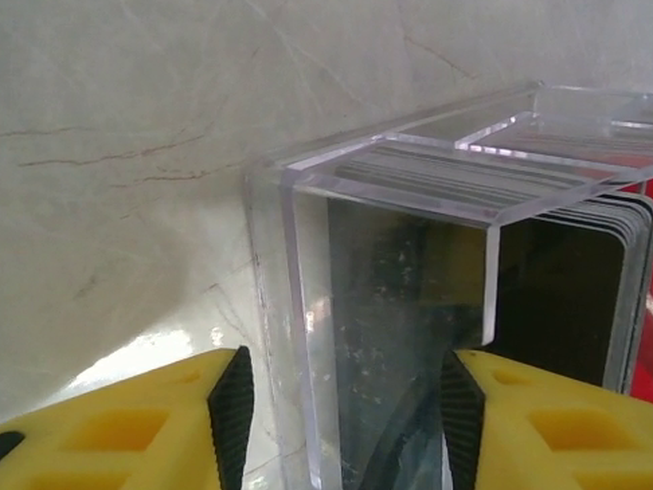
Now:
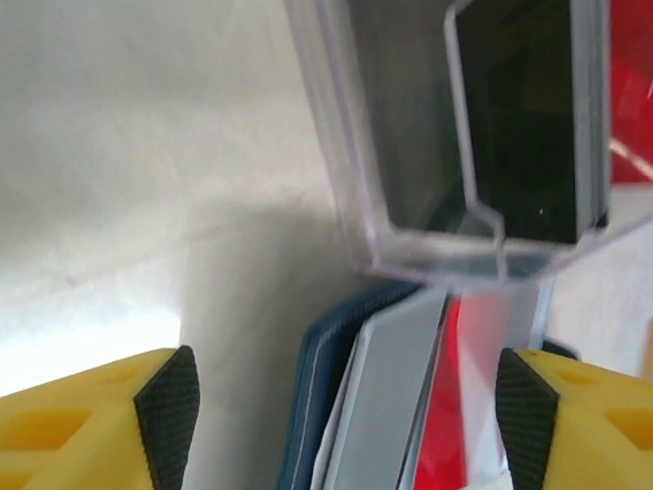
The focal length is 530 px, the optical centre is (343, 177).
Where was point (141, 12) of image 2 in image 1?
out of view
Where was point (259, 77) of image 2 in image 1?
hidden
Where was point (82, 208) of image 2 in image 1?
out of view
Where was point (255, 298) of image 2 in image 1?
out of view
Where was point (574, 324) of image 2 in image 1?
out of view
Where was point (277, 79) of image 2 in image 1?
hidden
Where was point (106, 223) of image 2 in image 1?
out of view
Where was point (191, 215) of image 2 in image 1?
out of view
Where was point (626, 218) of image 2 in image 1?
hidden
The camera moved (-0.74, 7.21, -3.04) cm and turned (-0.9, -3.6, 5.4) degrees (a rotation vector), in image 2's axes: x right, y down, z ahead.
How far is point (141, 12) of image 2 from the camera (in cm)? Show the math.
Match in image 1: out of view, so can't triangulate
Depth ≈ 11.7 cm
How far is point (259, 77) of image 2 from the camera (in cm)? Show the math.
Match in image 1: hidden, so can't triangulate
Depth ≈ 13.6 cm
